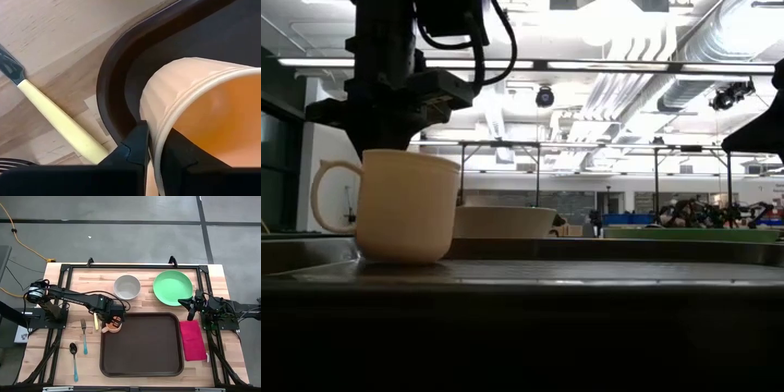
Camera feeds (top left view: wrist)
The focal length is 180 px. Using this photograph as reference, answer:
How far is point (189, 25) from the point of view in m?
0.15

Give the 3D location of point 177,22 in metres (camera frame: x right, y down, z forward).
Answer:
(0.039, -0.062, 0.147)

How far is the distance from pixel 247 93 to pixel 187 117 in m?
0.05

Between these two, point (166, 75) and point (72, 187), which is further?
point (166, 75)

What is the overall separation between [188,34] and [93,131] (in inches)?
5.19

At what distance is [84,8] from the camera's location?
0.511 ft

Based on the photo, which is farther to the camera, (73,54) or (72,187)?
(73,54)

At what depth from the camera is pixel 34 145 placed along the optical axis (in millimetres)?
196

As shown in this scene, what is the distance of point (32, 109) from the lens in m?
0.18

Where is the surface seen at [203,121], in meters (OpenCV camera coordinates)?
(0.066, 0.021, 0.162)

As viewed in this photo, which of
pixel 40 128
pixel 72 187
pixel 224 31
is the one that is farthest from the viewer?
pixel 40 128

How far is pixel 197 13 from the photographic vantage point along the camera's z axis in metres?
0.15

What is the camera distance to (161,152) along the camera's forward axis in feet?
0.27

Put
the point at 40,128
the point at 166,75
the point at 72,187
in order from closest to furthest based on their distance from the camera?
the point at 72,187
the point at 166,75
the point at 40,128

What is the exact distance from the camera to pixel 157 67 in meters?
0.17

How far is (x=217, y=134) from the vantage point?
5.92 inches

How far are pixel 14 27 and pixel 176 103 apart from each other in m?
0.16

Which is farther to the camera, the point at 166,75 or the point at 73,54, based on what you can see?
the point at 73,54

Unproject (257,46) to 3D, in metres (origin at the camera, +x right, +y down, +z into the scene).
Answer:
(0.115, -0.047, 0.160)

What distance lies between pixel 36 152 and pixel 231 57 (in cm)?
22.0

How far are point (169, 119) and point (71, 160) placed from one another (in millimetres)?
156

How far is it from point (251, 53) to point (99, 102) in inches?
5.73

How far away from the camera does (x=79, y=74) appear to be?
0.17m
